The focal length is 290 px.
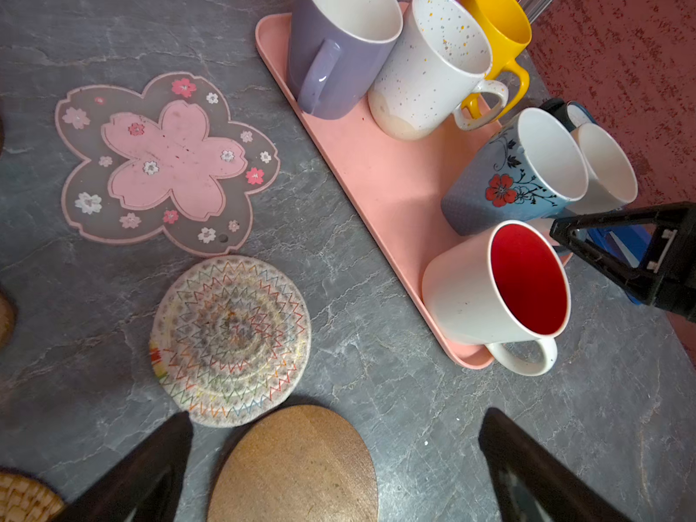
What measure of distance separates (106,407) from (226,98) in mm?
237

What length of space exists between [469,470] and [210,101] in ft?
1.20

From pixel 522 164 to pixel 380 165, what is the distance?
12.7cm

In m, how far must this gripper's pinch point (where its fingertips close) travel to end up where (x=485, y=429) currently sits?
0.05

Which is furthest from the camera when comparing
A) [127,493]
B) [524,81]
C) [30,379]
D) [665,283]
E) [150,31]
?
[524,81]

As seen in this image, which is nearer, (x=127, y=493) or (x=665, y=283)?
(x=127, y=493)

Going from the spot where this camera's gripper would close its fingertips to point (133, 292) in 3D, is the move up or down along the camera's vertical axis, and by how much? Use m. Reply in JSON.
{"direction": "up", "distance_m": 0.031}

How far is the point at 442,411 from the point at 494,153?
211 millimetres

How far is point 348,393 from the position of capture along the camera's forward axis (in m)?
0.23

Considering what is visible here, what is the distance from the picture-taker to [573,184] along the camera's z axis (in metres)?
0.26

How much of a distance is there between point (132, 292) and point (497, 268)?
0.30 m

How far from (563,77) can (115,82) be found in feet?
2.30

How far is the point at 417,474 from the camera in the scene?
0.759 feet

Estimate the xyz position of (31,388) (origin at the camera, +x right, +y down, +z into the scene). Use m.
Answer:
(-0.174, 0.066, 0.155)

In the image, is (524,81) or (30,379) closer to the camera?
(30,379)

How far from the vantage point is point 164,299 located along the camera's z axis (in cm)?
18.7

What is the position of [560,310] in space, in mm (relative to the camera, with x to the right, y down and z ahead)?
(163, 35, 233)

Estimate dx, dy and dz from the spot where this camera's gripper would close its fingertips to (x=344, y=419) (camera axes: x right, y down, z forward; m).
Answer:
(0.002, 0.060, 0.126)

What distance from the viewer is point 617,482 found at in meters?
0.32

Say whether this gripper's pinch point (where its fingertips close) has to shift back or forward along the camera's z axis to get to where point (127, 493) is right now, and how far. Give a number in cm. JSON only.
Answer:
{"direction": "back", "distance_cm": 2.9}

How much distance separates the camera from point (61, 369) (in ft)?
0.53

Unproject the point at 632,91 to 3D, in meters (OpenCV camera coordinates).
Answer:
(0.460, -0.257, 0.494)

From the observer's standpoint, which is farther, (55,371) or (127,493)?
(55,371)

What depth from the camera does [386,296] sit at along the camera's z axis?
267 millimetres

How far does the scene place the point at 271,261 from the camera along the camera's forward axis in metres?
0.23

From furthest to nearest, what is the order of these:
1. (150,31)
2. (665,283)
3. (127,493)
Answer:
(150,31) → (665,283) → (127,493)

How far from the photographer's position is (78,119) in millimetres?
200
